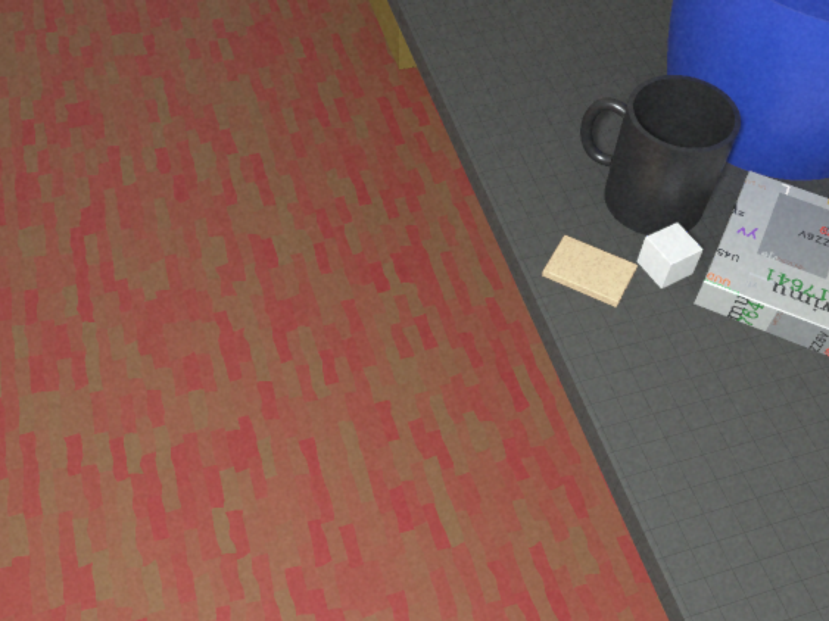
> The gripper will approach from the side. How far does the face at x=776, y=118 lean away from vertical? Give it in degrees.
8
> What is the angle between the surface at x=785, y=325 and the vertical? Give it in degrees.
0
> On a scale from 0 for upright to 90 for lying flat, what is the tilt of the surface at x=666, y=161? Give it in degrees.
0
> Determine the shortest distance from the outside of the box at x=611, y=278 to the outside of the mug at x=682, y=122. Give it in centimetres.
4
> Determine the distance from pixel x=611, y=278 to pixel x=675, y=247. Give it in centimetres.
5
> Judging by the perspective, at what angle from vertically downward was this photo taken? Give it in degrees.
36
